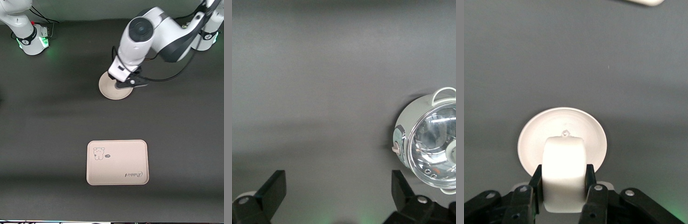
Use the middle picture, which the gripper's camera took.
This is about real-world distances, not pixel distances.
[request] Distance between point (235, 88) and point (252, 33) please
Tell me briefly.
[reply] Straight line: 17.2 centimeters.
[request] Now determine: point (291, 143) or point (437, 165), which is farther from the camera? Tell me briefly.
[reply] The farther one is point (291, 143).
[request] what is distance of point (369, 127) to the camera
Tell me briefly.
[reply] Point (369, 127) sits about 58.5 centimeters away.
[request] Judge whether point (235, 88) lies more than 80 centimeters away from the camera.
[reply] Nope
